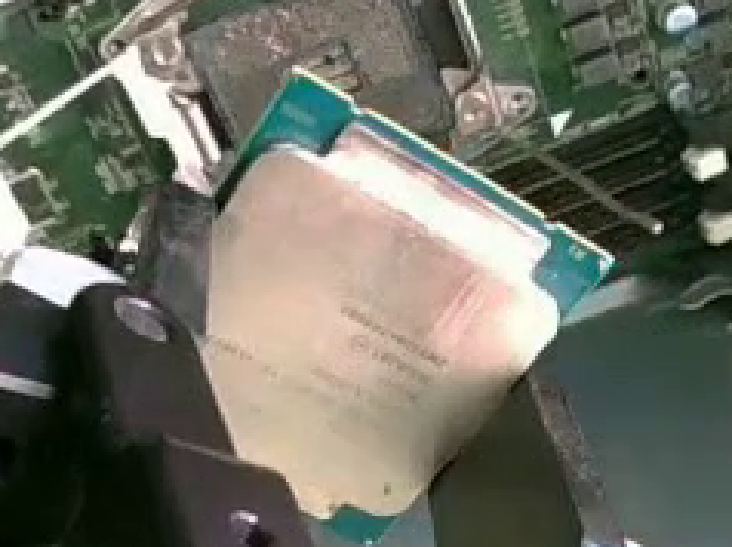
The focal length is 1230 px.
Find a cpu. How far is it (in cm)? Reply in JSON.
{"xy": [379, 324], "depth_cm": 14.5}
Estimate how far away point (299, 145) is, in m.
0.136
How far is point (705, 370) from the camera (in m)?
0.321
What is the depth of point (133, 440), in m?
0.094
